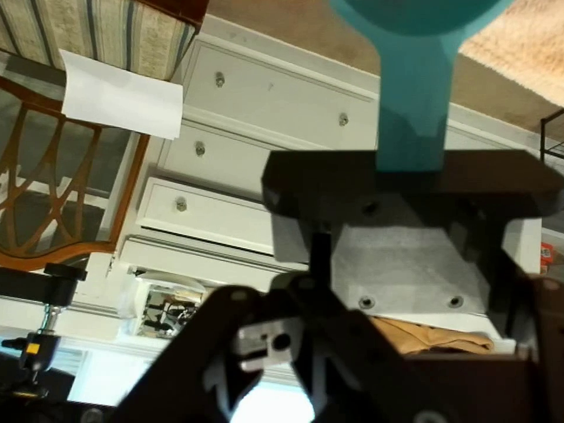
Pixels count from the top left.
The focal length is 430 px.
Is the spot at column 429, row 349 in excess of 270 cm from the lens? Answer yes or no.
Answer:
No.
Which of the spot at column 409, row 121 and the spot at column 484, row 133 is at the greater distance from the camera?
Answer:
The spot at column 484, row 133.
At what distance from the camera does the spot at column 276, row 109 appear (cm)?
Answer:
142 cm.
Okay, the spot at column 461, row 103 versus the spot at column 111, row 256: which one's closer to the camera?
Answer:
The spot at column 111, row 256.
From this vantage point, how far off is the spot at column 117, row 201 (cm)?
Answer:
127 cm.
